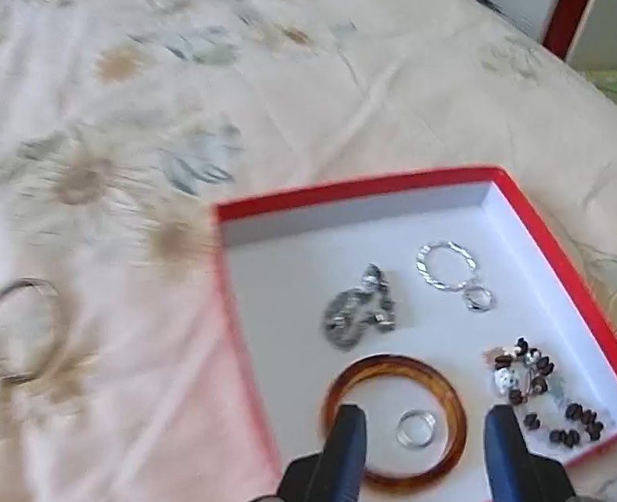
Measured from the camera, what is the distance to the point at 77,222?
0.33 m

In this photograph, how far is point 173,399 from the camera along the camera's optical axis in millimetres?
247

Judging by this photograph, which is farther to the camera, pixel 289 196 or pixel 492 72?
pixel 492 72

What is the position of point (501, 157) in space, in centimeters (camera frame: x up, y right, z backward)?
(8.0, 15.7, -37.1)

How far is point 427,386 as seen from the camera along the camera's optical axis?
25.2 cm

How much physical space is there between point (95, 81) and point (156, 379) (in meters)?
0.35

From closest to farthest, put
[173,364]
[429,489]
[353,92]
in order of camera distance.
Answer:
[429,489] < [173,364] < [353,92]

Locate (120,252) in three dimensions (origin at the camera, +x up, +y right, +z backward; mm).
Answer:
(1, -129, -310)

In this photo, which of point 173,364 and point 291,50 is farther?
point 291,50

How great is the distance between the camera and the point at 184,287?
0.957 ft

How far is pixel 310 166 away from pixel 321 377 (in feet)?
0.55

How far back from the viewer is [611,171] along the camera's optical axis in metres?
0.37

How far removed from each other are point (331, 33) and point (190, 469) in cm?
47.8

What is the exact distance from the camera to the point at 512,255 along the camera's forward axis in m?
0.32

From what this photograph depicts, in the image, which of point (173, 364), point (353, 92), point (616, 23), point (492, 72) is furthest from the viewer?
point (616, 23)

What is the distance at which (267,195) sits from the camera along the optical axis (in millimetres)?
288

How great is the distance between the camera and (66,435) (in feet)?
0.76

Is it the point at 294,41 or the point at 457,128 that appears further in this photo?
the point at 294,41

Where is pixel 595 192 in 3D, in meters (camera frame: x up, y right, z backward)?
(0.054, 0.236, -0.349)

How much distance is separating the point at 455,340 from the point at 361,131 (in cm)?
19.3

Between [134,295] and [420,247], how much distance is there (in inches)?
7.53

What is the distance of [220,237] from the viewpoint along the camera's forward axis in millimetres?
298

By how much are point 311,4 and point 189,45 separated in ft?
0.64
